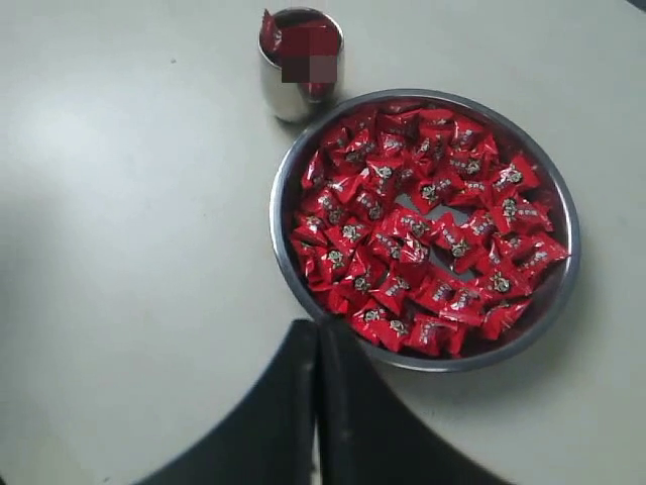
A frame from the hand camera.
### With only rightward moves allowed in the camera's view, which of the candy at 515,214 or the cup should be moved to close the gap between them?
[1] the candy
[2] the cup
[2]

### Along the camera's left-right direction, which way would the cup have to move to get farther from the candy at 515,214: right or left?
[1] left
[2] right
[1]

